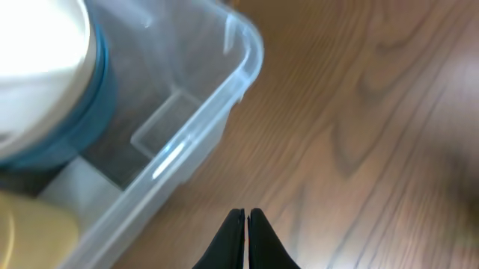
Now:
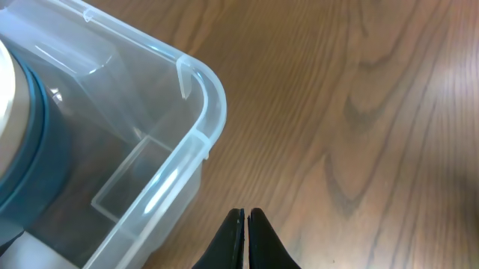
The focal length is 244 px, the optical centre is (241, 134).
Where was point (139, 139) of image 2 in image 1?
[172, 92]
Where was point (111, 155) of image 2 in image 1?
[148, 103]
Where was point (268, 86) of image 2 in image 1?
[289, 57]
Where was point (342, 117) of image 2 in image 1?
[353, 92]
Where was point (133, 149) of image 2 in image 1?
[166, 101]
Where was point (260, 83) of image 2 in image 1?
[282, 54]
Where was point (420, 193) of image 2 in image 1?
[414, 165]
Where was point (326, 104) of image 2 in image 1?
[340, 79]
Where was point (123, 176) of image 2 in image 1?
[157, 122]
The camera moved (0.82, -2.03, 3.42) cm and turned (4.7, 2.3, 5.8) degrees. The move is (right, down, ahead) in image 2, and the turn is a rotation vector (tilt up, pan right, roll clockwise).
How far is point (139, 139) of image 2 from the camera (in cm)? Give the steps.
Same point in image 1: (172, 92)
Lens distortion: small
Corrected for the turn = (172, 92) rotated by (-4.7, -2.3, -5.8) degrees = (159, 120)
Parallax in x = 159 - 139 = 20 px
Pixels from centre = 159 - 241 = -82 px
Depth = (focal length * move right - pixels from centre * move ahead) / parallax = (244 * 0.82 - (-82) * 3.42) / 20 = (200.08 - (-280.44)) / 20 = 480.52 / 20 = 24.0 cm
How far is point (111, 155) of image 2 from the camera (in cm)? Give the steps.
Same point in image 1: (148, 103)
Lens distortion: small
Corrected for the turn = (148, 103) rotated by (-4.7, -2.3, -5.8) degrees = (135, 133)
Parallax in x = 135 - 111 = 24 px
Pixels from centre = 135 - 241 = -106 px
Depth = (focal length * move right - pixels from centre * move ahead) / parallax = (244 * 0.82 - (-106) * 3.42) / 24 = (200.08 - (-362.52)) / 24 = 562.6 / 24 = 23.4 cm
